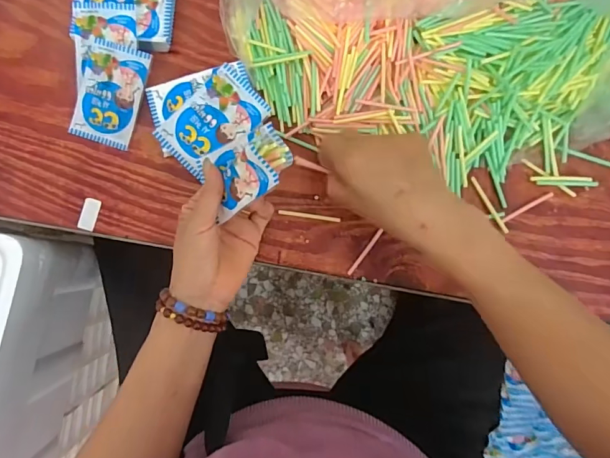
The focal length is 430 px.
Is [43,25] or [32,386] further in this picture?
[32,386]

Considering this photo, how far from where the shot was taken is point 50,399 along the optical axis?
1.729ft

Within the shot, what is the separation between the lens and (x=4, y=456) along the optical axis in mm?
442

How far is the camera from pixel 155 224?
1.394ft

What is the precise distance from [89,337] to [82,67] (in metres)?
0.577

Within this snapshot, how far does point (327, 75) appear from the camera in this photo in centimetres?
43.0

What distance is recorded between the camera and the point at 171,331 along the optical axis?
36.0cm

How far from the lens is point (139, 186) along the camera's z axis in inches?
16.66

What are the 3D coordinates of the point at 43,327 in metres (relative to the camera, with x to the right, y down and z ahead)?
(-0.299, 0.111, 0.468)

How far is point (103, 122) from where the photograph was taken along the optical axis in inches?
16.44

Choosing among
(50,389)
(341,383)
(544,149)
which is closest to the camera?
(544,149)

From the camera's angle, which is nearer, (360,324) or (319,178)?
(319,178)

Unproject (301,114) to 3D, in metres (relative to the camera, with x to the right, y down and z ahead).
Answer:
(-0.005, -0.120, 0.438)

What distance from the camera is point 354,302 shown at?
106.2 centimetres

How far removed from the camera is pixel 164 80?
1.398ft

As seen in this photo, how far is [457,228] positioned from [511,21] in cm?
23.0

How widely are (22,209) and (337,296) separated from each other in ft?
2.493

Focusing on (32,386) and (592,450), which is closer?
(592,450)

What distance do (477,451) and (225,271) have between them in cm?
38.5

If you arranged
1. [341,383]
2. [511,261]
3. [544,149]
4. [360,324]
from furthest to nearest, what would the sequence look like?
[360,324] → [341,383] → [544,149] → [511,261]

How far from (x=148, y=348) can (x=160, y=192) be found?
0.153 metres

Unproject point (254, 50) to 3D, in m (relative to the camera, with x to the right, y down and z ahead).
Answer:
(-0.053, -0.189, 0.430)

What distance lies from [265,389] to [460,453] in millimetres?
236
